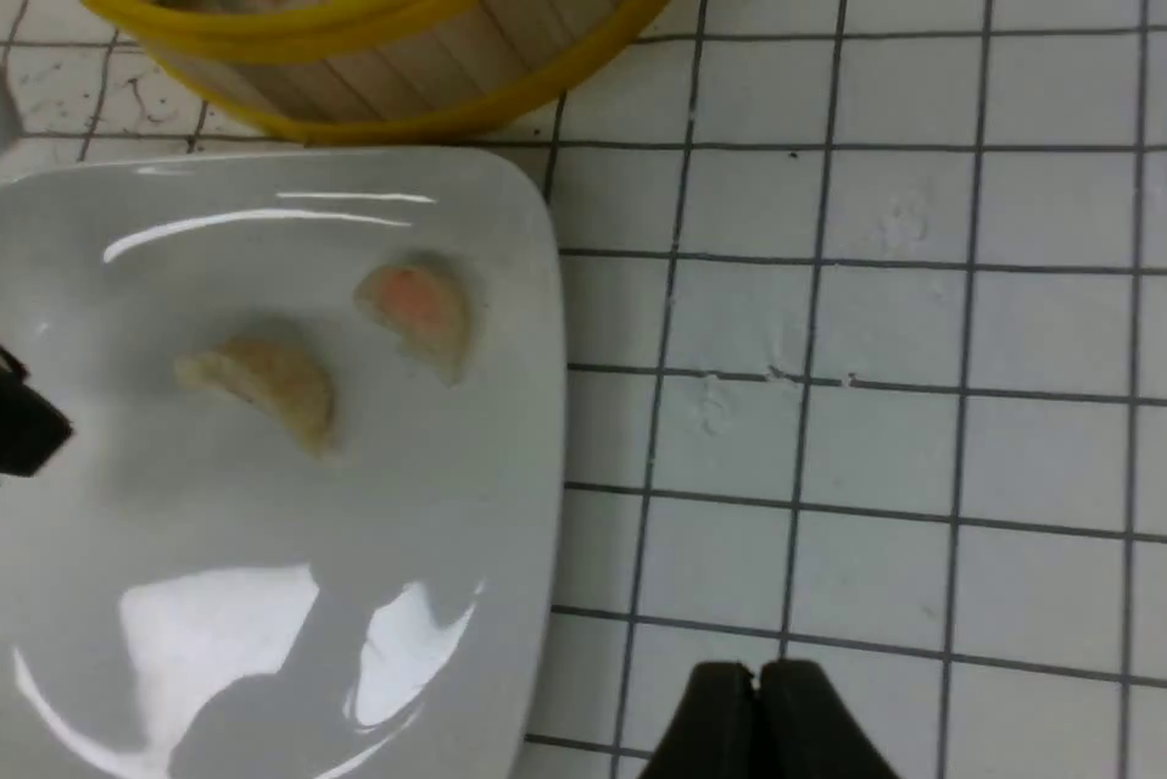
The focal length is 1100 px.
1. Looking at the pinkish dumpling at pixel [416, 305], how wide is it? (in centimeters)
roughly 3.6 cm
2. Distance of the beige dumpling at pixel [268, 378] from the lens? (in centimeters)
roughly 35.0 cm
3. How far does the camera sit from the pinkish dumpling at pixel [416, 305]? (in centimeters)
roughly 34.6 cm
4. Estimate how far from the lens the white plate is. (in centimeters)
roughly 34.4 cm
